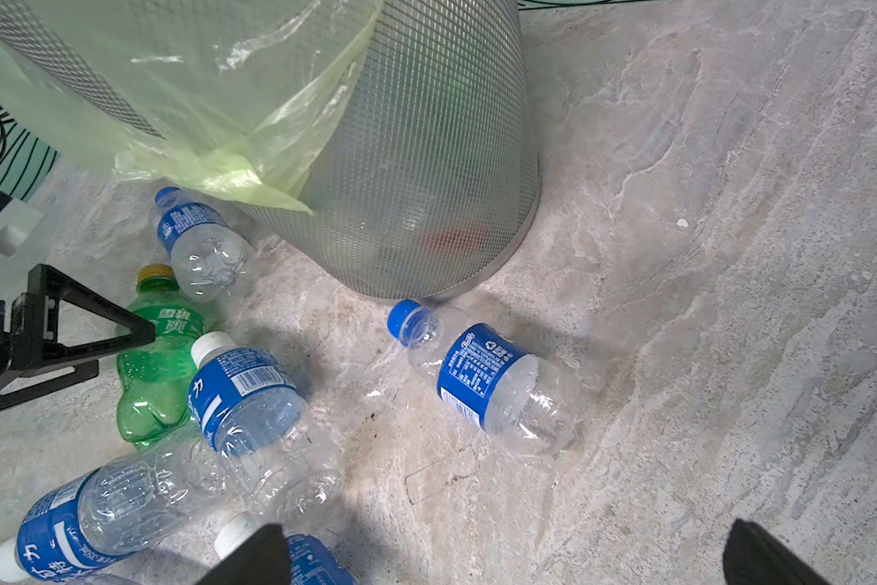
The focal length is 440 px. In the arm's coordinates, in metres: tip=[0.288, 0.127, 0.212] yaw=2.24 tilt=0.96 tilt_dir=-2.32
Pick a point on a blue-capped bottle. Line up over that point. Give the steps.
Blue-capped bottle: pixel (515, 393)
Where the gripper would land: (570, 541)
Offset right in the picture: about -0.022 m
Offset up in the picture: about 0.072 m
Picture right, in the arm's axes = (cos(yaw), sin(yaw)) = (cos(2.24), sin(2.24)) = (-0.620, 0.784)
Picture up, in the arm's axes = (-sin(yaw), cos(yaw)) = (-0.784, -0.620)
Move = offset right * picture right + offset up * picture up = -0.022 * (-0.620, 0.784) + 0.072 * (-0.784, -0.620) = (-0.043, -0.062) m
New position = tip + move = (0.288, 0.127) + (-0.043, -0.062) = (0.245, 0.065) m
Length of the move = sqrt((-0.043)^2 + (-0.062)^2) = 0.075 m
Lined up before the move (within 0.02 m)? 0.075 >= 0.02, so no
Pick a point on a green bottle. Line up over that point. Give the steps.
Green bottle: pixel (154, 369)
Where the gripper would land: (570, 541)
Offset right in the picture: about -0.305 m
Offset up in the picture: about 0.110 m
Picture right, in the arm's axes = (cos(yaw), sin(yaw)) = (cos(2.24), sin(2.24)) = (-0.620, 0.784)
Picture up, in the arm's axes = (-sin(yaw), cos(yaw)) = (-0.784, -0.620)
Move = offset right * picture right + offset up * picture up = -0.305 * (-0.620, 0.784) + 0.110 * (-0.784, -0.620) = (0.103, -0.307) m
New position = tip + move = (0.288, 0.127) + (0.103, -0.307) = (0.391, -0.180) m
Length of the move = sqrt(0.103^2 + (-0.307)^2) = 0.324 m
Lined up before the move (within 0.02 m)? 0.324 >= 0.02, so no
